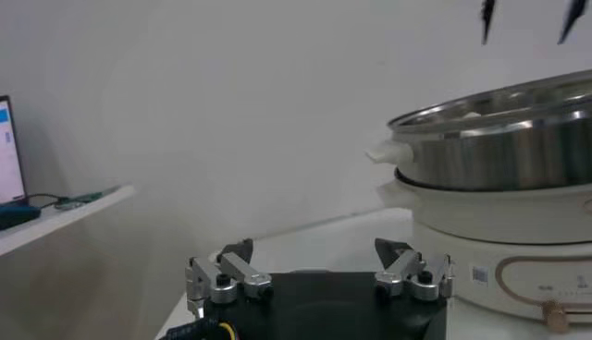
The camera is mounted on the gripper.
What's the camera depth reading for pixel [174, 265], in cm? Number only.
76.4
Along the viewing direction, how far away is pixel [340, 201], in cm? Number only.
72.1
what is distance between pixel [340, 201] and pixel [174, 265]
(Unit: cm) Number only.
44.8
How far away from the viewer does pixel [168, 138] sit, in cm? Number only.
70.3
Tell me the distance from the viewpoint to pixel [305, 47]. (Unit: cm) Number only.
65.6
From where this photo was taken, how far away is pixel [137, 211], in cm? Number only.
73.9
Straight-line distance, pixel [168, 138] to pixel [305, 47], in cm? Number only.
37.3
